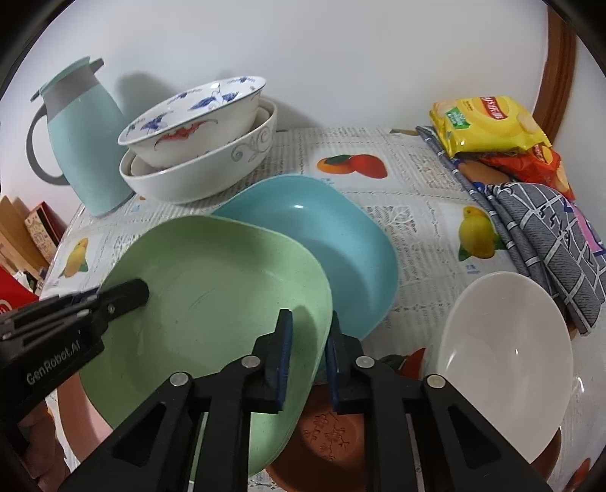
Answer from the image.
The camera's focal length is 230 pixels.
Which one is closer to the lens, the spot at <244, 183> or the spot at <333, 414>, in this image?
the spot at <333, 414>

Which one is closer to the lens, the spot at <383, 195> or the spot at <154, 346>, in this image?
the spot at <154, 346>

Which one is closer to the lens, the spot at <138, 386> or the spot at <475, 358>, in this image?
the spot at <138, 386>

